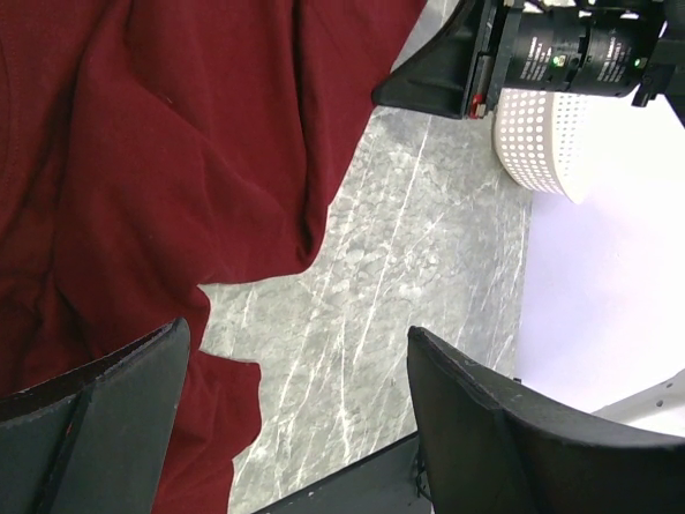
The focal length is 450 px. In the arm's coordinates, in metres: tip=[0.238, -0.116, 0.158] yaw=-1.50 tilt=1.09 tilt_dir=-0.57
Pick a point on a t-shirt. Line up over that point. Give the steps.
T-shirt: at (120, 173)
Spot straight below the gripper: (133, 301)
Gap right in the image ≈ -0.006 m
Gap up in the image ≈ 0.061 m
Image right, in the arm's axes = (cos(yaw), sin(yaw)) = (cos(-1.50), sin(-1.50)) = (0.071, -0.997)
Image up, in the arm's axes = (-sin(yaw), cos(yaw)) = (0.997, 0.071)
Move = gap right × image right + gap up × image up = -0.006 × (0.071, -0.997) + 0.061 × (0.997, 0.071) = (0.060, 0.010) m
Target = tip + move = (0.238, -0.116) + (0.060, 0.010) = (0.298, -0.106) m
Distance to move = √(0.060² + 0.010²) = 0.061 m
Lined up already (within 0.02 m)? 0.061 ≥ 0.02, so no
